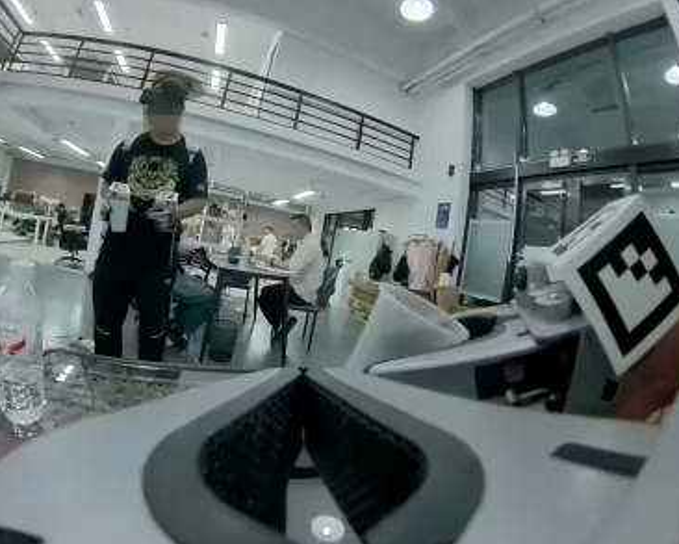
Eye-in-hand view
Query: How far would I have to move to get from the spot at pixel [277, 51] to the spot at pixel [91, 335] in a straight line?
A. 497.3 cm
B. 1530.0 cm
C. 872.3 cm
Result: A
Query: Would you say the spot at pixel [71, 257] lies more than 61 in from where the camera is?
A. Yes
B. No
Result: A
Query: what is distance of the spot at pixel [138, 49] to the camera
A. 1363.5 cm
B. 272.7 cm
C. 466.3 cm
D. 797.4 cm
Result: B
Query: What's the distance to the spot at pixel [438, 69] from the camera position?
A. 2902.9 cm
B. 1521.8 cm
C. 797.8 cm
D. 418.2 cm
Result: D
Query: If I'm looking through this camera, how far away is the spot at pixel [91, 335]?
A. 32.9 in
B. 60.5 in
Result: B
